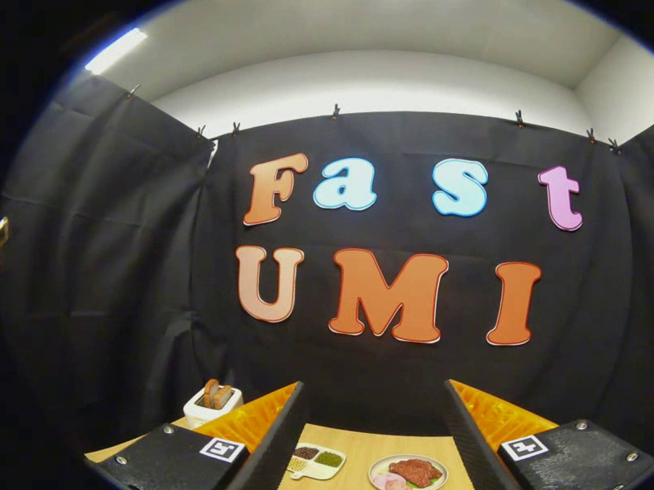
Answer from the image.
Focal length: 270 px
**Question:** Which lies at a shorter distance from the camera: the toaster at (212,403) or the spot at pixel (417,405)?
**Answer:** The toaster at (212,403), I think.

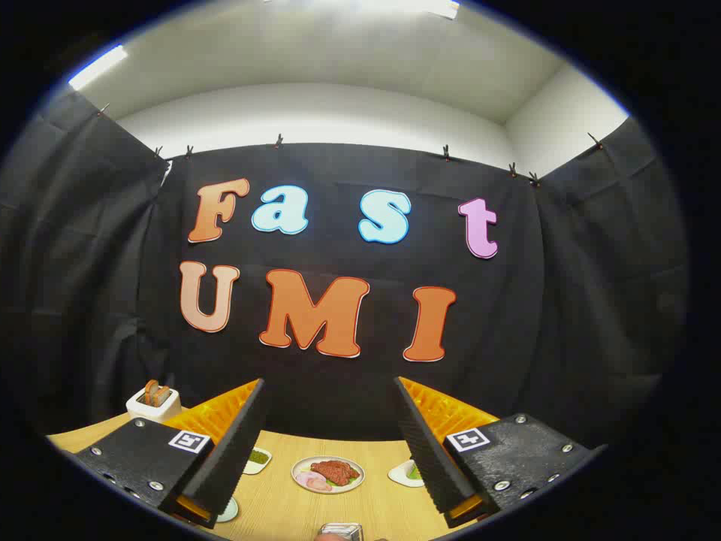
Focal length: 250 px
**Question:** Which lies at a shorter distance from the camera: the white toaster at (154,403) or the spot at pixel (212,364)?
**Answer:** The white toaster at (154,403), I think.

